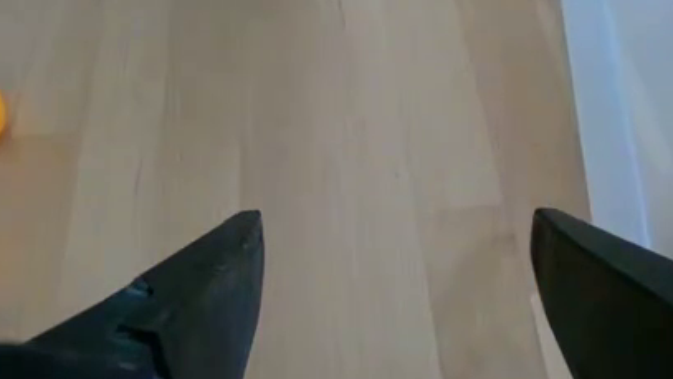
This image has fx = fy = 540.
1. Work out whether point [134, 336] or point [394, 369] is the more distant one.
Looks like point [394, 369].
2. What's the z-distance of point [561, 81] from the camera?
It's roughly 30.8cm from the lens.
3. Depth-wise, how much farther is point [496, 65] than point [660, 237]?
by 5.0cm
